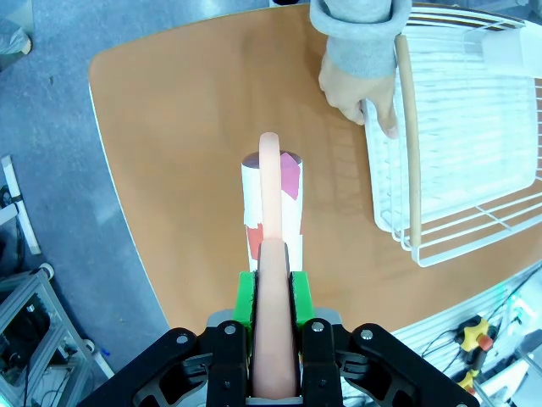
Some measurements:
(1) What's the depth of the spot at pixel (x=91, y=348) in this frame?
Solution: 140 cm.
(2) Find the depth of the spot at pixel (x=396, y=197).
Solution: 46 cm.
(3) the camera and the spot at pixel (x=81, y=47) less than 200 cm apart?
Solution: Yes.
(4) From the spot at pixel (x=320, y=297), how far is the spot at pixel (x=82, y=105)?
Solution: 119 cm.
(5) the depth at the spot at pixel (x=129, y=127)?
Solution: 38 cm.
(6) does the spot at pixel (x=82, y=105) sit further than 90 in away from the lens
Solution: No.
